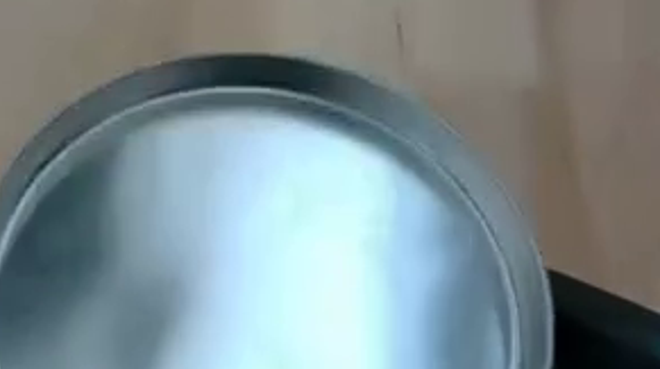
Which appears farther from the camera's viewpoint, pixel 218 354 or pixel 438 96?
pixel 438 96

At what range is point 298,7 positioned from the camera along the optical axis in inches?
10.37

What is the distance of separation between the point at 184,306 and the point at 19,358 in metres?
0.020

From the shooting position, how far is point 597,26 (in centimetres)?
28.0

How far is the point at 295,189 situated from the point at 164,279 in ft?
0.070

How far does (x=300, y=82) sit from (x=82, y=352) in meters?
0.046

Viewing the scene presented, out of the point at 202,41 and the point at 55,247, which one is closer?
the point at 55,247

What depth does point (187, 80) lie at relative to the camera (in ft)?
0.323

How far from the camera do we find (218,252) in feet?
0.303

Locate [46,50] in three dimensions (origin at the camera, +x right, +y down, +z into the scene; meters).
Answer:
(-0.095, -0.045, 0.234)

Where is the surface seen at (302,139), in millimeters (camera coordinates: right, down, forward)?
(-4, -6, 101)

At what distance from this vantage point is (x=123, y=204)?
3.59 inches

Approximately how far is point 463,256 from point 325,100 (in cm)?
2.7

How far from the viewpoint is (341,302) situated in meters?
0.093

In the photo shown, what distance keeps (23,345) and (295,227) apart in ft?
0.121

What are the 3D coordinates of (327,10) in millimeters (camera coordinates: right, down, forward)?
(-2, -62, 265)

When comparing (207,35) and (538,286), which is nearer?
(538,286)

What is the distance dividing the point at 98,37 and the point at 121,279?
0.174 m

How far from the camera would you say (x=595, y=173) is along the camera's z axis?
0.785 feet

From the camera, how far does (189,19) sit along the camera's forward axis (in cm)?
25.2

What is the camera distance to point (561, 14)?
11.06 inches
